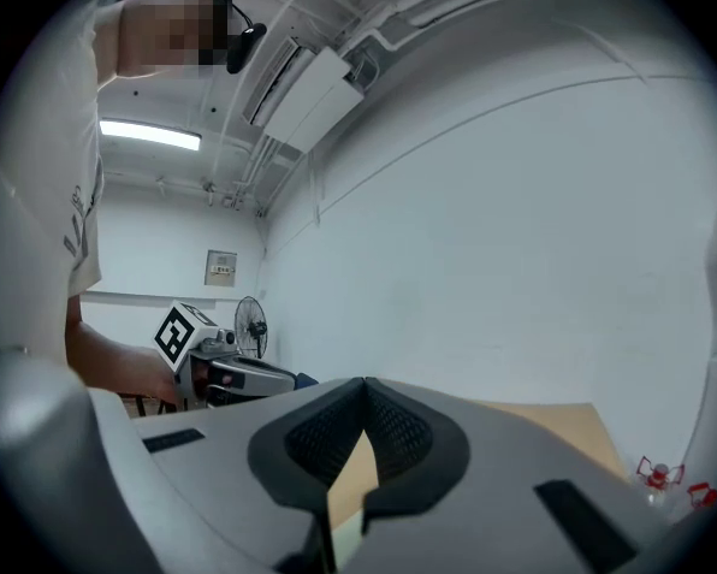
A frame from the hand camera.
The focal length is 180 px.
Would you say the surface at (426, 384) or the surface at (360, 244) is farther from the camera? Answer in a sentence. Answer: The surface at (360, 244) sits farther back.
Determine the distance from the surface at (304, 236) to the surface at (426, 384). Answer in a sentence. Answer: My estimate is 169.9 cm.
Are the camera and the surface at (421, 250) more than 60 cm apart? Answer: Yes.
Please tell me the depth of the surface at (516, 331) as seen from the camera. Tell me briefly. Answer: Depth: 53.8 cm.
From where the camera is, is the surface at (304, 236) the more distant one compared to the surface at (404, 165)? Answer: Yes.
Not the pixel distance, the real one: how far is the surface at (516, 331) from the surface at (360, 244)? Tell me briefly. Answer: Looks like 100.4 cm.
